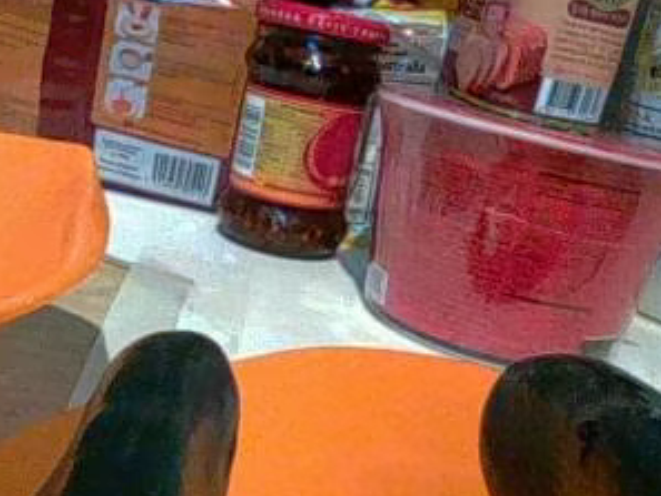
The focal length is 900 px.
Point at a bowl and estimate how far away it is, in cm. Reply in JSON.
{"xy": [519, 232], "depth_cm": 30.2}
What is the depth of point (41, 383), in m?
0.23
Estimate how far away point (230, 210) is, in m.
0.41
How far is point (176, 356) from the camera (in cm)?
9.2
